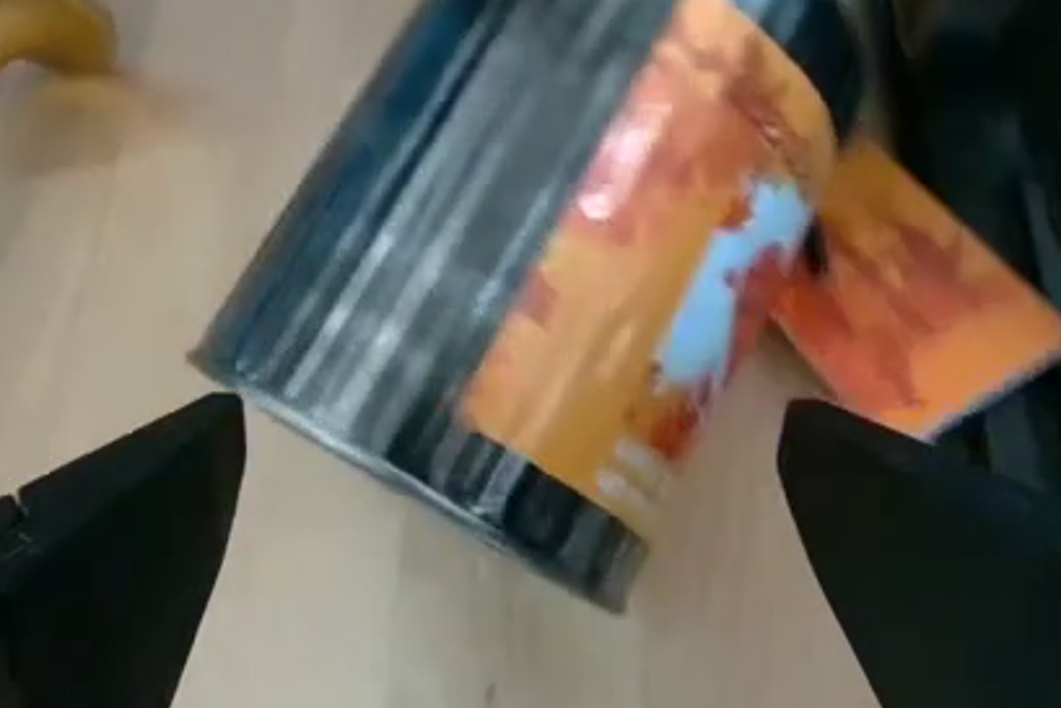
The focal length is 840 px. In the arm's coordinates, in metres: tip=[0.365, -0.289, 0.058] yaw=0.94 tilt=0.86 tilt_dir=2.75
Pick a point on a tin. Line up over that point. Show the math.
Tin: at (597, 265)
Going straight down, the gripper lands at: (508, 431)
Gap right in the picture ≈ 0.014 m
Gap up in the picture ≈ 0.019 m
Picture right, in the arm's axes = (cos(yaw), sin(yaw)) = (cos(0.94), sin(0.94)) = (0.590, 0.808)
Picture up, in the arm's axes = (-sin(yaw), cos(yaw)) = (-0.808, 0.590)
Move = gap right × picture right + gap up × picture up = 0.014 × (0.590, 0.808) + 0.019 × (-0.808, 0.590) = (-0.007, 0.023) m
New position = tip + move = (0.365, -0.289) + (-0.007, 0.023) = (0.358, -0.266) m
Length of the move = √((-0.007)² + 0.023²) = 0.024 m
Lined up already (within 0.02 m)? 0.024 ≥ 0.02, so no
